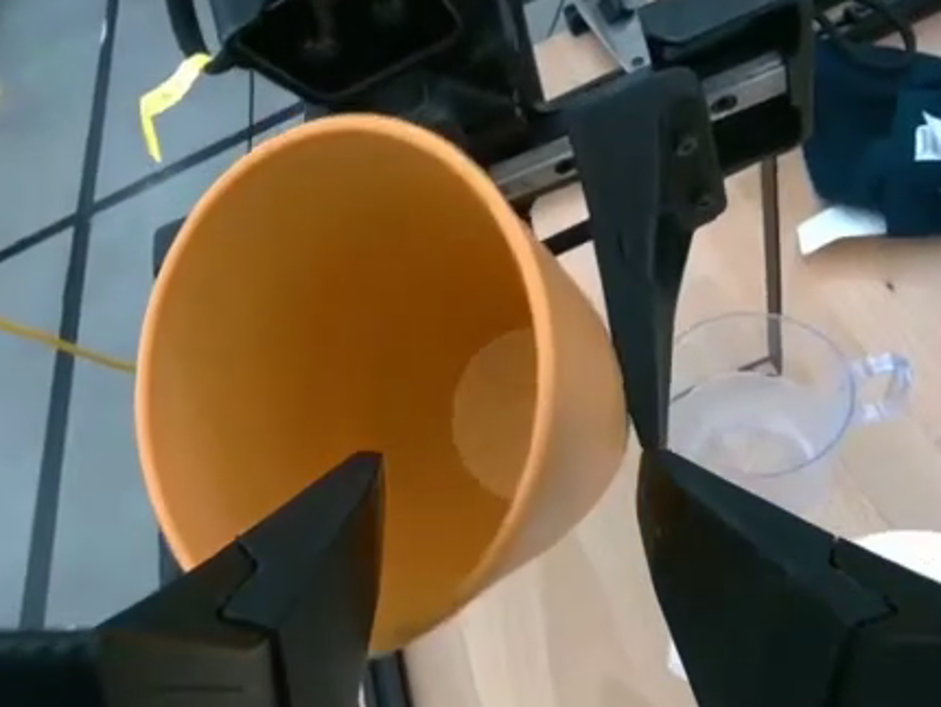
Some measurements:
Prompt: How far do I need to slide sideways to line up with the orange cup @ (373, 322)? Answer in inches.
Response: left: 1.0 in

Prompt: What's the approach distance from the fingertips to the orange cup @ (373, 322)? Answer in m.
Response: around 0.049 m

